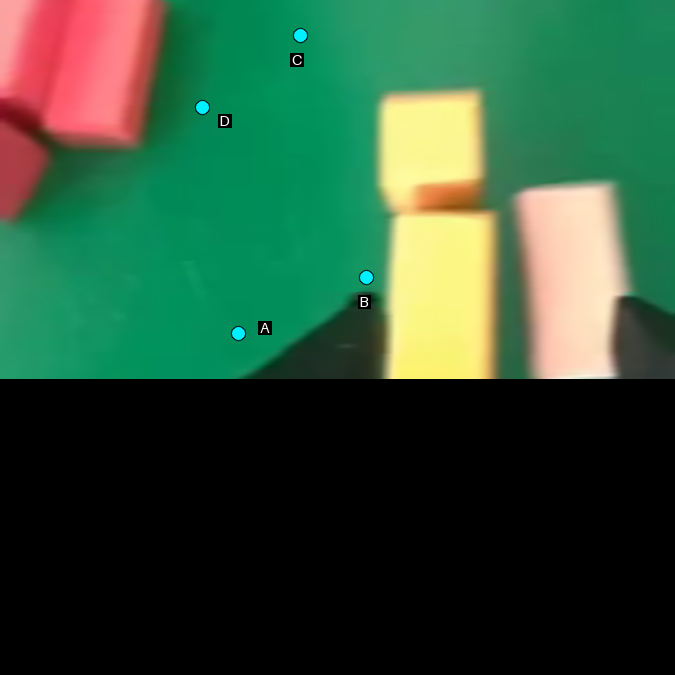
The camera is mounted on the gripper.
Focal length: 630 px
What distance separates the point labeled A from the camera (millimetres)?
208 mm
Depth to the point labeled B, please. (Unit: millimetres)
206 mm
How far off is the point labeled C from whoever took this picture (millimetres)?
243 mm
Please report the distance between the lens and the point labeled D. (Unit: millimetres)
240 mm
